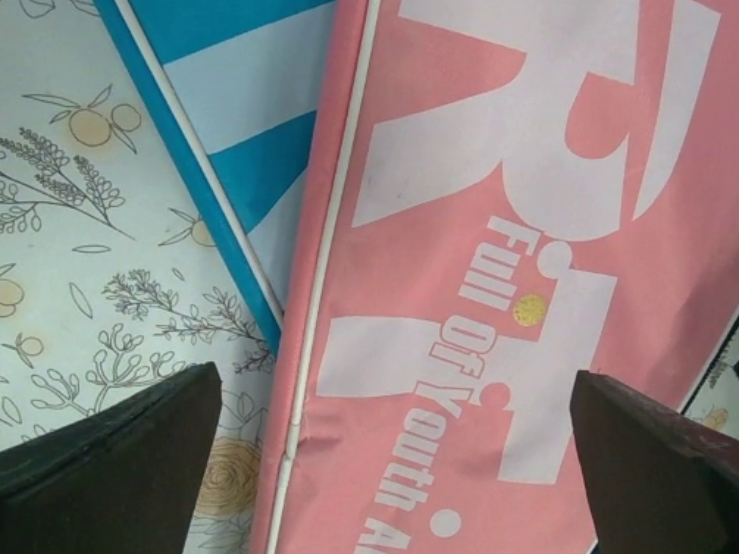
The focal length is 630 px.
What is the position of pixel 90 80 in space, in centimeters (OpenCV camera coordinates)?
(-8.2, -5.8, 19.3)

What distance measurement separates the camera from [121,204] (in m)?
0.208

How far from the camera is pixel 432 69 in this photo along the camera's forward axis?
0.179 metres

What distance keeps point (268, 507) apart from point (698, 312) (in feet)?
0.570

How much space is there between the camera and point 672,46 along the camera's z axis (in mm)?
193

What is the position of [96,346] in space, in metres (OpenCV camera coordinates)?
(-0.094, 0.024, 0.222)

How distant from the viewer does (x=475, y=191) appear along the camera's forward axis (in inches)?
7.79

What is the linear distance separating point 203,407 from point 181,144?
84 millimetres

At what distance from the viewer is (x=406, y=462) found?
223 millimetres

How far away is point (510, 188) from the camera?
0.200 m

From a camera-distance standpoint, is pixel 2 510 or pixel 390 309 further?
pixel 390 309

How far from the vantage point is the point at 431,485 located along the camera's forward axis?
228 millimetres

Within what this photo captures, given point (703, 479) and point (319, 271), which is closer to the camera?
point (703, 479)

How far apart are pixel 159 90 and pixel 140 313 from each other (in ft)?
0.259

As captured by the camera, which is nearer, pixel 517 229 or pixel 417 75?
pixel 417 75

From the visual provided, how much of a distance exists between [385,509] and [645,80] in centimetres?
17.0

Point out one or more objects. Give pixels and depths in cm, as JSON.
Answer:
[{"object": "blue cover", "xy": [232, 96], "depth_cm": 18.7}, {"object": "pink cover", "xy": [512, 316], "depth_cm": 21.6}]

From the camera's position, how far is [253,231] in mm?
203
